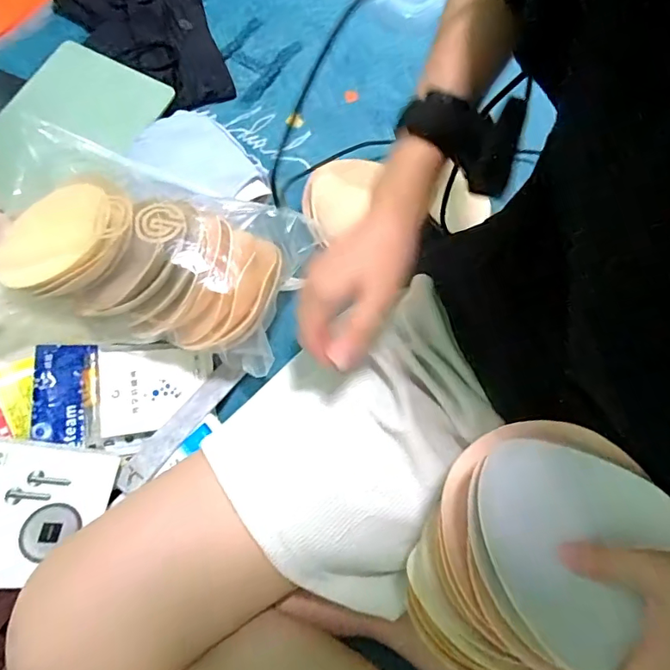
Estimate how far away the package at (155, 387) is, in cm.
47.1
